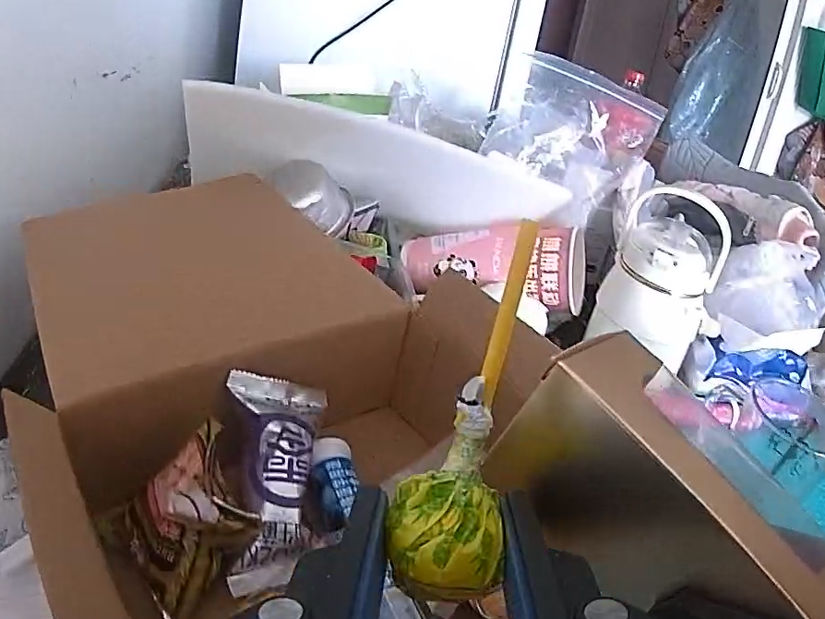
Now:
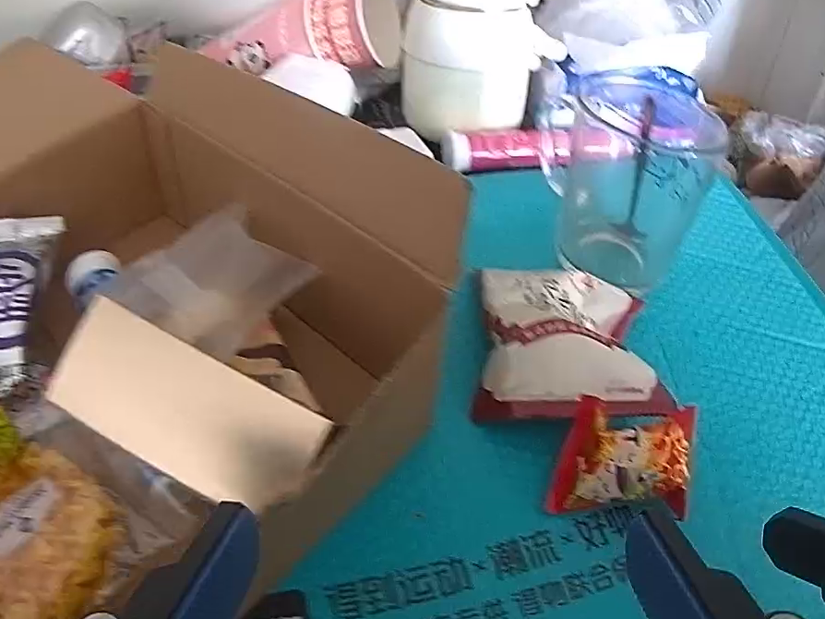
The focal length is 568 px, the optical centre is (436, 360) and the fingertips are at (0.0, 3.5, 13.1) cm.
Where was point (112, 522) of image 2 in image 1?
out of view
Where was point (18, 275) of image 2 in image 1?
[301, 442]
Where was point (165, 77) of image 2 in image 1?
[436, 292]
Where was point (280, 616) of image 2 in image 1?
out of view
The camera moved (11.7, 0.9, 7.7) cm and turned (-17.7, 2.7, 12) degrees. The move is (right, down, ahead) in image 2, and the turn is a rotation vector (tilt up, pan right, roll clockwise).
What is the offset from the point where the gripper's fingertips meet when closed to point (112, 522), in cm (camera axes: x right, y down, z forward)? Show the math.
Same point in image 1: out of view, so can't triangulate
Depth ≈ 19.2 cm
Right of the camera ≈ -12.8 cm
Down from the camera ≈ 6.4 cm
From the fingertips = (right, down, depth) − fingertips = (-12.8, 6.4, 19.2) − (0.0, 3.5, 13.1) = (-12.8, 2.9, 6.1) cm
Between the fingers? no
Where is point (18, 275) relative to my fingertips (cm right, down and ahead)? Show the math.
Same point in image 1: (301, 442)
Lens distortion: too large to triangulate
Depth ≈ 22.1 cm
Right of the camera ≈ -20.5 cm
Down from the camera ≈ -4.1 cm
From the fingertips = (right, down, depth) − fingertips = (-20.5, -4.1, 22.1) − (0.0, 3.5, 13.1) = (-20.5, -7.6, 9.0) cm
Between the fingers? no
